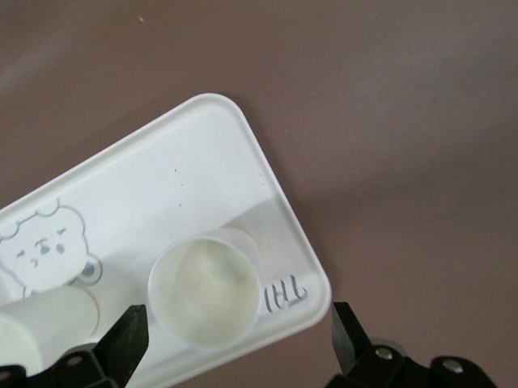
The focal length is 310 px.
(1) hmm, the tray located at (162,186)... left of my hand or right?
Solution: left
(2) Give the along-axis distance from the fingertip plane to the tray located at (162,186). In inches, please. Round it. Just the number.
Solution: 5
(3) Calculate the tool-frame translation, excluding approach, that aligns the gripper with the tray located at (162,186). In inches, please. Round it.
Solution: left by 3, then up by 2
